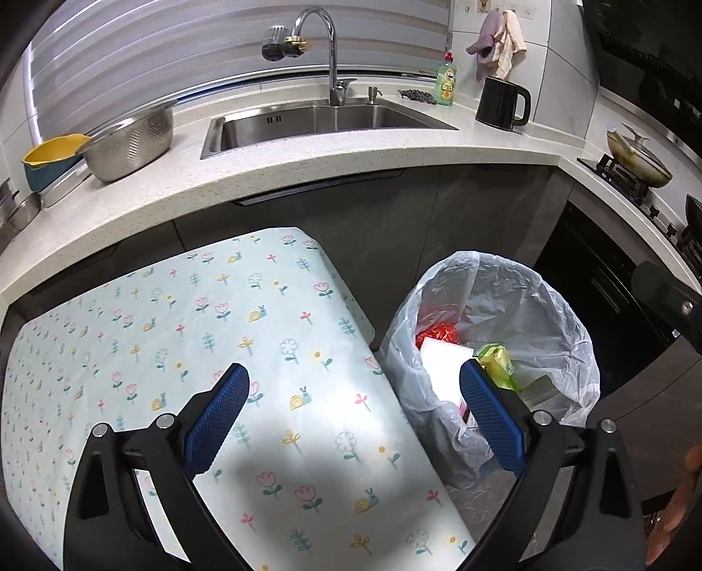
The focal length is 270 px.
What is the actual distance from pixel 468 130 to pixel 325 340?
629mm

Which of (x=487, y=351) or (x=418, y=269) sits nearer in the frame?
(x=487, y=351)

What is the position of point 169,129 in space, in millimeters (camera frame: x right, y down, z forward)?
(-402, -342, 418)

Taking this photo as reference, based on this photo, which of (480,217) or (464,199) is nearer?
(464,199)

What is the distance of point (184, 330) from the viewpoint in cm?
23.7

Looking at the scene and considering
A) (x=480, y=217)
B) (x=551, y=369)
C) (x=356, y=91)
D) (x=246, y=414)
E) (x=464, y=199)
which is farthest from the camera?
(x=356, y=91)

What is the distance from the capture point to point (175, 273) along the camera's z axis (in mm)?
292

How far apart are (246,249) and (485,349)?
0.365m

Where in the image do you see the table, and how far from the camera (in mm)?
(175, 316), 248 mm

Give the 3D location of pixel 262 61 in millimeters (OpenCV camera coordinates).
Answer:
(-294, -734, 624)

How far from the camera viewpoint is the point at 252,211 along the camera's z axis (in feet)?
1.282

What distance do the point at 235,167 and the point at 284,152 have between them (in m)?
0.081

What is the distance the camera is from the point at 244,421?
183 mm

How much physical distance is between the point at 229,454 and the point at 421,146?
0.504 m

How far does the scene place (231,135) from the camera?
0.650 metres

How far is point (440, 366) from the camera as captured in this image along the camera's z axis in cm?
29.8

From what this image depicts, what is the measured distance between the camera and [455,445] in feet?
0.587

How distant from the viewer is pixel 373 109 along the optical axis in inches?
28.94
